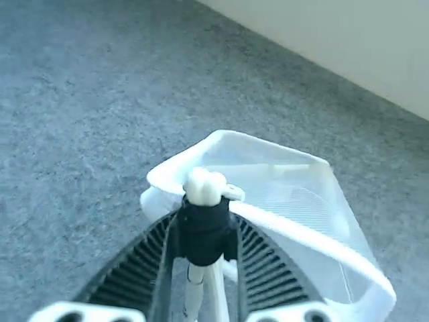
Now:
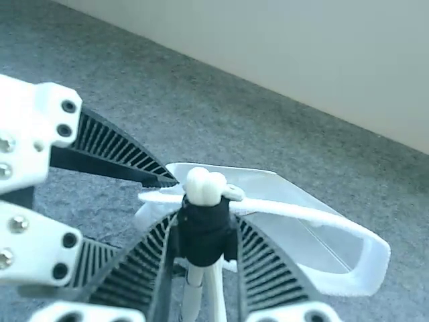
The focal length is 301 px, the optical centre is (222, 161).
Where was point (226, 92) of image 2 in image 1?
[280, 68]
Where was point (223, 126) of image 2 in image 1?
[274, 104]
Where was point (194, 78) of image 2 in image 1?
[247, 50]
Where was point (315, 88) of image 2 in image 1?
[379, 71]
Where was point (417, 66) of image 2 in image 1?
out of view
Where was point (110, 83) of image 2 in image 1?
[163, 49]
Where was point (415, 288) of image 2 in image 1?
out of view
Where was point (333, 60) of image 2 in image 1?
[405, 42]
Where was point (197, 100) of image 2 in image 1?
[249, 74]
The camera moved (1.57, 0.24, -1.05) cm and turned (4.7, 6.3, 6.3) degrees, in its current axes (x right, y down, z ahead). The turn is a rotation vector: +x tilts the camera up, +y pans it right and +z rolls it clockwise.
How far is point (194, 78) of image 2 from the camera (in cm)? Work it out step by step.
In image 1: (247, 50)
Lens distortion: small
Corrected for the turn = (247, 50) rotated by (-4.7, -6.3, -6.3) degrees = (203, 77)
Shift in x = 203 - 194 = 9 px, too small to triangulate
Estimated depth ~ 49.6 cm
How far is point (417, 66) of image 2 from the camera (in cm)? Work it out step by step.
In image 1: out of view, so can't triangulate
Estimated depth ~ 41.7 cm
